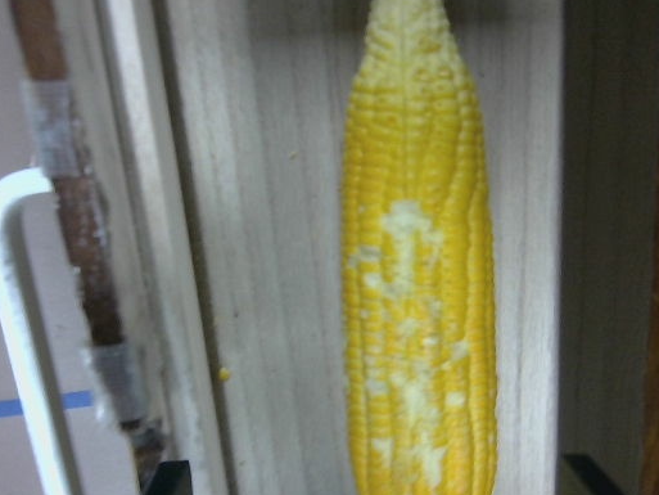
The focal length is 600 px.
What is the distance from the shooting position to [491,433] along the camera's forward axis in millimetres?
204

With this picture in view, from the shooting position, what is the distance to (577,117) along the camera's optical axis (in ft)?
0.722

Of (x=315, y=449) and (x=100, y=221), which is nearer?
(x=100, y=221)

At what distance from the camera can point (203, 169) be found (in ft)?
0.718

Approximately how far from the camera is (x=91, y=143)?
139mm

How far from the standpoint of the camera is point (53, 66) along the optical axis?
132mm

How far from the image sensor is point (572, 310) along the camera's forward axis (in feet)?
0.778

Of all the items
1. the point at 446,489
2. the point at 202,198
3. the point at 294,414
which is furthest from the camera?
the point at 294,414

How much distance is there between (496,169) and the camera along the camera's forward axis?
22.3cm

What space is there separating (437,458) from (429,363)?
3.3 cm

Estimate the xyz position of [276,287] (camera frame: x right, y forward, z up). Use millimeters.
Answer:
(-20, 231, -15)

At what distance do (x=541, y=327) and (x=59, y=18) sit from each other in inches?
7.77

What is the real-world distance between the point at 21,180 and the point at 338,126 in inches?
4.23

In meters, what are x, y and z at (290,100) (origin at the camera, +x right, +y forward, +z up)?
(-0.014, 0.217, 0.053)

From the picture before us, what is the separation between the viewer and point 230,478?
24.4 centimetres

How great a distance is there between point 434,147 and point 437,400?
0.081 metres

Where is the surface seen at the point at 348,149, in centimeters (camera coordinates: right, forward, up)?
(0.6, 19.6, 3.2)

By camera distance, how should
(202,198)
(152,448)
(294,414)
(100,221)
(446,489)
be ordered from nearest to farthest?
(100,221) → (152,448) → (446,489) → (202,198) → (294,414)

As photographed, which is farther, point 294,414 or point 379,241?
point 294,414

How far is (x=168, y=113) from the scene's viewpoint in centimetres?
20.9

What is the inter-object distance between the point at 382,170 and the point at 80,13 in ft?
0.306

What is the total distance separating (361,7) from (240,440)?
0.173 m
